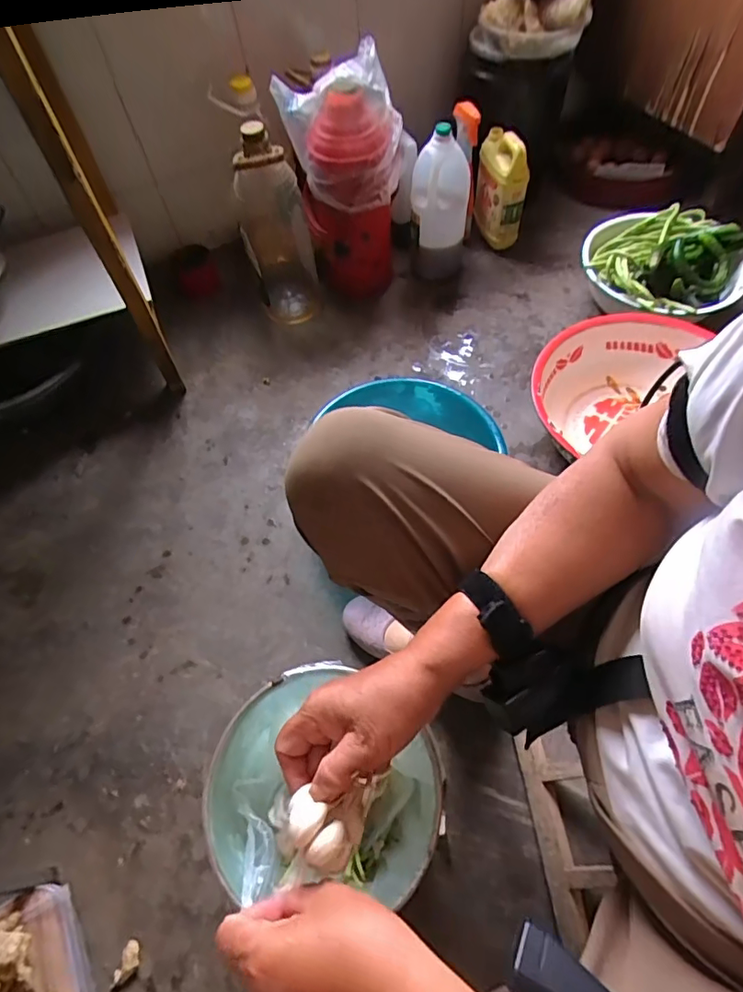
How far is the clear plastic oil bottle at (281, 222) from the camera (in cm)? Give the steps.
Edges: (248, 120), (296, 325)
Actual span ≈ 43.2 cm
Span in pixels = √((296 − 248)² + (325 − 120)²) = 211 px
Focal length ≈ 520 px
Distance = focal length × actual span / span in pixels = 520 × 43.2 / 211 = 106.5 cm
